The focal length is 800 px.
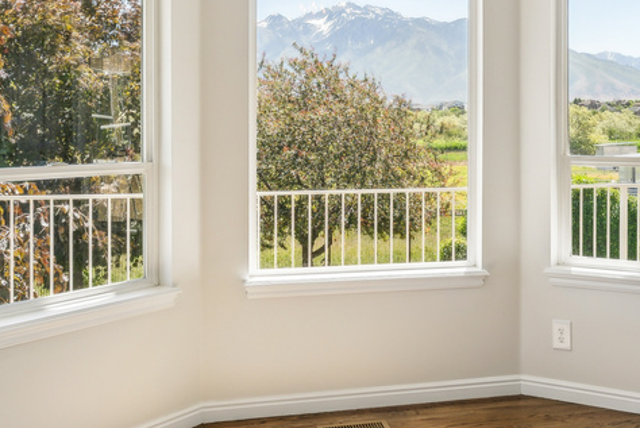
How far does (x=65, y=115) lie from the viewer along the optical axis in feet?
10.0

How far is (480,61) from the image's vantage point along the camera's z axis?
363cm

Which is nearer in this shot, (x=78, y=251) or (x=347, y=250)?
(x=78, y=251)

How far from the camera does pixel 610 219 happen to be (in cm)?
355

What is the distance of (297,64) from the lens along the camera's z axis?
357 centimetres

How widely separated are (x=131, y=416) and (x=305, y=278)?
0.88 metres

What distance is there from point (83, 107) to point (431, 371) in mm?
1924

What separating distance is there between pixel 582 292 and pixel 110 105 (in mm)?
2199

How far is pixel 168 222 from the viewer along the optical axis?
11.0ft

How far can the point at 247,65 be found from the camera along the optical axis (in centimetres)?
343

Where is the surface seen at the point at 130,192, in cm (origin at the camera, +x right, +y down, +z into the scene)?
(-75, -10, 330)

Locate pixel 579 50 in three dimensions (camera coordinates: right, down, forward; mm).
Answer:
(1207, -756, 3544)

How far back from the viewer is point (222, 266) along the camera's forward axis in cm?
351

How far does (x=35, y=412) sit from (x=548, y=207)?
2.26 meters

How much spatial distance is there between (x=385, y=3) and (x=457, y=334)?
5.16 feet

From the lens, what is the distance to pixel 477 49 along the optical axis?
12.0 feet

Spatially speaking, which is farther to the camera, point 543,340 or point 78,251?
point 543,340

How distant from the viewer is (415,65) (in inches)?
144

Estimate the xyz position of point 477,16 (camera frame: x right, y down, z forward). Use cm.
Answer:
(74, -93, 363)

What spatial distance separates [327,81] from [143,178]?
36.1 inches
